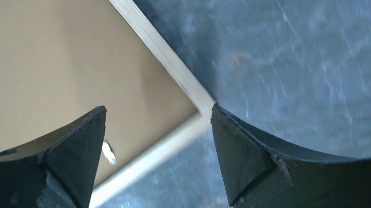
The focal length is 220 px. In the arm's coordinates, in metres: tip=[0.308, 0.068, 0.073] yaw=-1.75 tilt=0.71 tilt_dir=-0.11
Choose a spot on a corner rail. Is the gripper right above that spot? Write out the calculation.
Corner rail: at (149, 33)
Going straight down, the gripper lands at: (162, 91)
Offset right in the picture ≈ -0.012 m
Offset up in the picture ≈ 0.054 m
Picture right, in the arm's axes = (cos(yaw), sin(yaw)) = (cos(-1.75), sin(-1.75)) = (-0.178, -0.984)
Picture up, in the arm's axes = (-sin(yaw), cos(yaw)) = (0.984, -0.178)
Move = offset right × picture right + offset up × picture up = -0.012 × (-0.178, -0.984) + 0.054 × (0.984, -0.178) = (0.055, 0.002) m
Goal = tip + move = (0.308, 0.068) + (0.055, 0.002) = (0.363, 0.070) m
Distance to move = √(0.055² + 0.002²) = 0.055 m
Lined up (within 0.02 m)? 0.055 ≥ 0.02, so no
